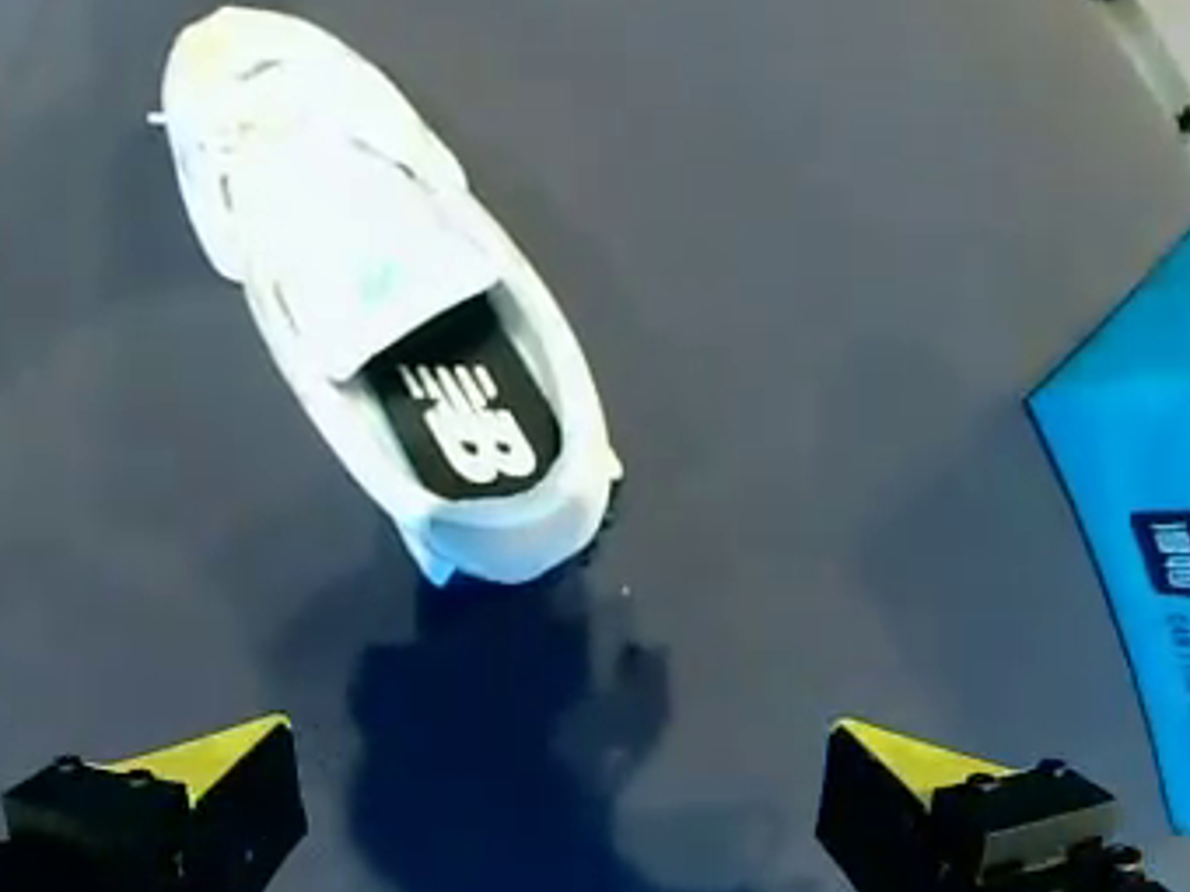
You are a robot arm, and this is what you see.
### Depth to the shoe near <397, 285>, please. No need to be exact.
9 in.

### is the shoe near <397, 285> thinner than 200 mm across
Yes.

